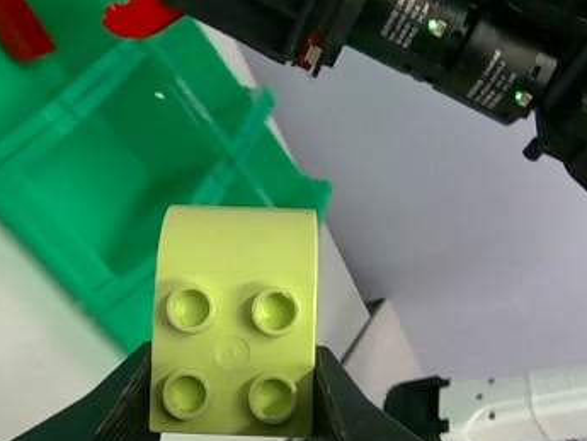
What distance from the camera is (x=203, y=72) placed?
697 millimetres

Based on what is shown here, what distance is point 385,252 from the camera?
35.05 inches

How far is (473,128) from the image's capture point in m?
0.80

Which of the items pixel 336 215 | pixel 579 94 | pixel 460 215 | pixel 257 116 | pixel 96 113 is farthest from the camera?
pixel 336 215

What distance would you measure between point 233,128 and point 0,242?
9.48 inches

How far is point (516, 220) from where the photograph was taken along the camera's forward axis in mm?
816

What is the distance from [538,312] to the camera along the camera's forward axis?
84.5 centimetres

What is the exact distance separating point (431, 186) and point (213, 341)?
74.0 cm

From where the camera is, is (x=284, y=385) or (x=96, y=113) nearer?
(x=284, y=385)

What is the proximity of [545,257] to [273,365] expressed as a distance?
761 millimetres

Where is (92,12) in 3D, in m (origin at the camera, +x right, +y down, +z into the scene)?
(-0.154, -0.158, 0.515)

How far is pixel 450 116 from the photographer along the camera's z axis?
0.80 metres

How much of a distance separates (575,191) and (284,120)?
14.20 inches

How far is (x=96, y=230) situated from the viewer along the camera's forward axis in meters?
0.52

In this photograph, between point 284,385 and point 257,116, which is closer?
point 284,385

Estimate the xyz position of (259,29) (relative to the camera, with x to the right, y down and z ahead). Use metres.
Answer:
(-0.018, -0.101, 0.362)

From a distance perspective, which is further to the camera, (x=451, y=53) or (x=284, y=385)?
(x=451, y=53)

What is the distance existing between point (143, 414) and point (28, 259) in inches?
15.08

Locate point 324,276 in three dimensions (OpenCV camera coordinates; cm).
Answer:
(3.7, 6.9, 81.2)

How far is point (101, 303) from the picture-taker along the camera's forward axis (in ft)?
1.51

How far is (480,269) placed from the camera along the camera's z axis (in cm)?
85.3

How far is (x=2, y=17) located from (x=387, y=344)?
59.7 cm

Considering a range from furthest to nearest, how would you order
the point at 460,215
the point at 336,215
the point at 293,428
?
the point at 336,215
the point at 460,215
the point at 293,428
